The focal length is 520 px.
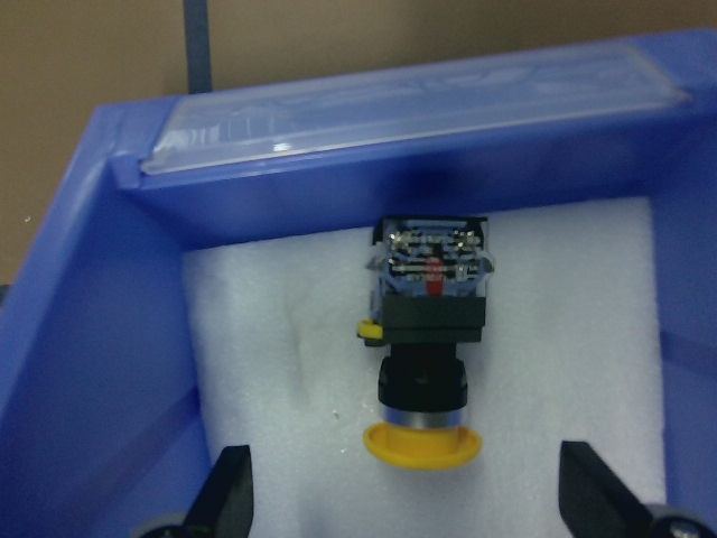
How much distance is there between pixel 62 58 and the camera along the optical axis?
0.753 ft

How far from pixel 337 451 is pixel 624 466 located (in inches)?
4.74

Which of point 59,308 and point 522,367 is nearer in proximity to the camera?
point 59,308

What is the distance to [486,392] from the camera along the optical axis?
21.7 centimetres

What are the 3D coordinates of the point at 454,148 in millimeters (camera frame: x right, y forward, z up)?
(28, 170, 39)

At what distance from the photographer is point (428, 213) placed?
8.27 inches

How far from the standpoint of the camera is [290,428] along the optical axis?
21.8cm

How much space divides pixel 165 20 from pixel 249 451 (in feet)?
0.62

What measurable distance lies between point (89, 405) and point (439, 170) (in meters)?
0.13

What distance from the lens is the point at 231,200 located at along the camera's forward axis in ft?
0.61

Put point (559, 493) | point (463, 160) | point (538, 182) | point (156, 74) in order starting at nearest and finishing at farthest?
point (559, 493) → point (463, 160) → point (538, 182) → point (156, 74)

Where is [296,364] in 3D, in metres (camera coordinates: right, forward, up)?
(-0.030, 0.217, -0.039)

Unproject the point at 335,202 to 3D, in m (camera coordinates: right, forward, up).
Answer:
(-0.012, 0.194, 0.025)

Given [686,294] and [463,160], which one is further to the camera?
[686,294]

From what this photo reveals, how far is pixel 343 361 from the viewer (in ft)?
0.71

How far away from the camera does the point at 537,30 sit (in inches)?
8.96

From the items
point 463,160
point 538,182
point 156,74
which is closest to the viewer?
point 463,160

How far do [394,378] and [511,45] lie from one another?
0.15m

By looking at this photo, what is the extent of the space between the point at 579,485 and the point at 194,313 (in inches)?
6.13

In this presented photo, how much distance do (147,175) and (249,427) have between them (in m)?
0.11

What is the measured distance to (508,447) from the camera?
217mm

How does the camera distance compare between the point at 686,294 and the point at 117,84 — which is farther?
the point at 117,84

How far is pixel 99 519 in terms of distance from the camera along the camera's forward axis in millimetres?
156
